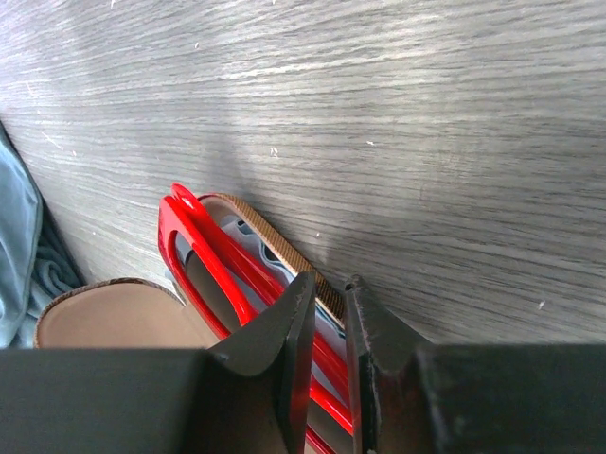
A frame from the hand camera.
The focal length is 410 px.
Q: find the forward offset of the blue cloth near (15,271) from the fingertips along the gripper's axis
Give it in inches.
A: 5.1
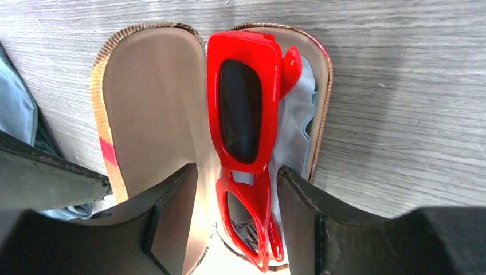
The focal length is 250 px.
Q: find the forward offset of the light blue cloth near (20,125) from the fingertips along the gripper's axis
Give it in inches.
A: 5.7
